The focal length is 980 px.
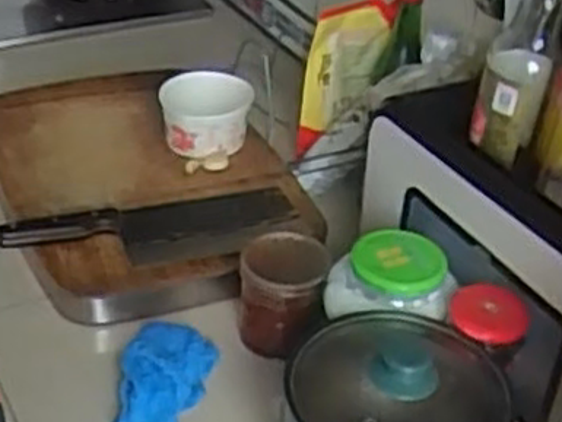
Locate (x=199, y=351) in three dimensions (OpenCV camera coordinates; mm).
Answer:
(-73, 126, 884)

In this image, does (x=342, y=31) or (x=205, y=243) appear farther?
(x=342, y=31)

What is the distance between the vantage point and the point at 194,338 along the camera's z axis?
0.893 metres

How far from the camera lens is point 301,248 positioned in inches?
36.37

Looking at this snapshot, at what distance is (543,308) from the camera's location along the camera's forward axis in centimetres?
80.3

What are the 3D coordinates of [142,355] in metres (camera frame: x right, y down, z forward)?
(-0.119, 0.123, 0.843)

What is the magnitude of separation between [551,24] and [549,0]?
3.0 centimetres

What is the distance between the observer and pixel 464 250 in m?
0.866

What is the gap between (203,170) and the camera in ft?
3.647

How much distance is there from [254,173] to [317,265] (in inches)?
8.24

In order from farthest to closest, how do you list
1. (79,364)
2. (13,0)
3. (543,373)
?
(13,0)
(79,364)
(543,373)

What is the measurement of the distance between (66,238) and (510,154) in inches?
17.10

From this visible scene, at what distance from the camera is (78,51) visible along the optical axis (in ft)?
4.687

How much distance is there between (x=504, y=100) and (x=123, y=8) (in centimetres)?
85.2

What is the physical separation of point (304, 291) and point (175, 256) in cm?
15.5

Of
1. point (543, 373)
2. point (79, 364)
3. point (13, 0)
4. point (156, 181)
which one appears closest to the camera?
point (543, 373)

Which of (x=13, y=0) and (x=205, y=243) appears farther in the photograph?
(x=13, y=0)

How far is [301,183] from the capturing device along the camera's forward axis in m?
1.092

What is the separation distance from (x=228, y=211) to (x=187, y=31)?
1.673 ft

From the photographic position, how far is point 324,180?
3.703 feet

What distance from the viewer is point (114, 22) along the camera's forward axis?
4.946 feet

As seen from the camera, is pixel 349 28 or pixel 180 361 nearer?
pixel 180 361

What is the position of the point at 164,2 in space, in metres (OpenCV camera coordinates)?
(-0.184, -0.329, 1.545)
